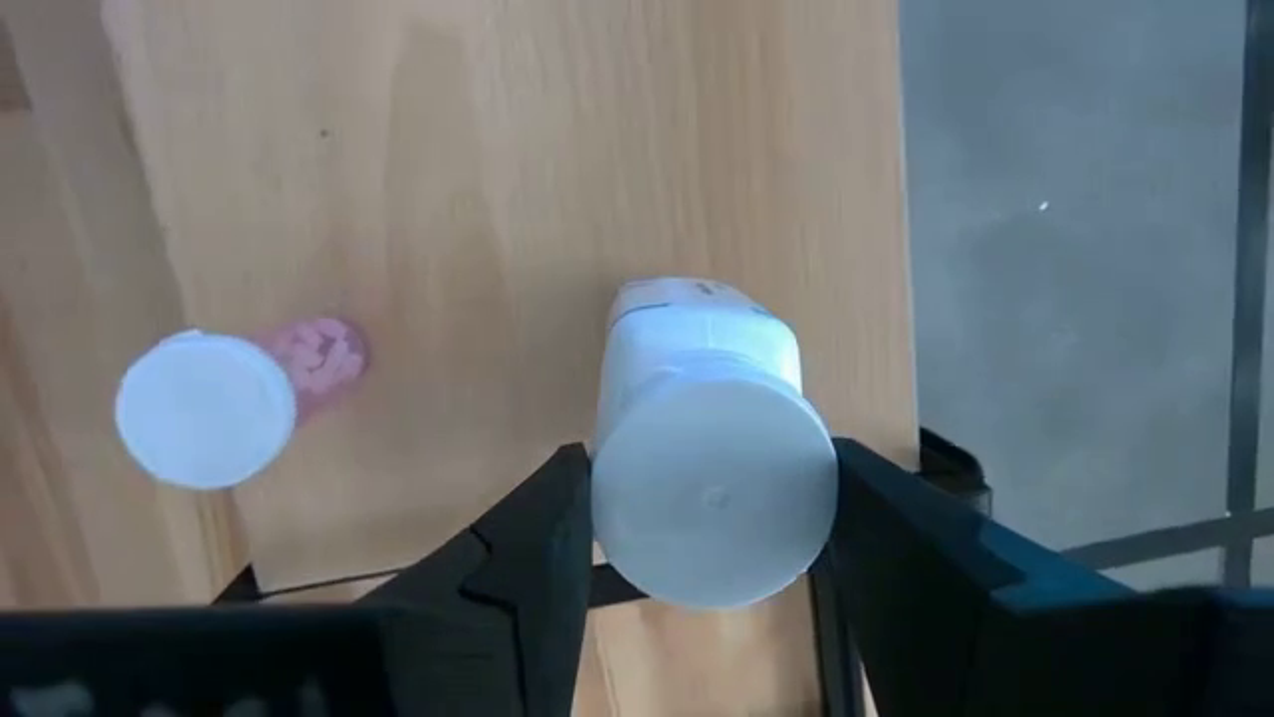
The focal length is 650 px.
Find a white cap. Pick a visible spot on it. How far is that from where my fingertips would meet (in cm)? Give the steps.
Where the fingertips would meet: pixel (713, 471), depth ≈ 10.9 cm
White cap: pixel (206, 399), depth ≈ 10.8 cm
Forward = object depth - fingertip depth = 10.8 - 10.9 = -0.1 cm
Right of the fingertips ≈ -8.6 cm
Down from the fingertips ≈ -1.2 cm
Straight-line distance = √(forward² + right² + down²) = √((-0.1)² + (-8.6)² + (-1.2)²) = 8.7 cm
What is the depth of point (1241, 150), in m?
1.334
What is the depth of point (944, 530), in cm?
7.2
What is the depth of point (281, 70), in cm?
15.4
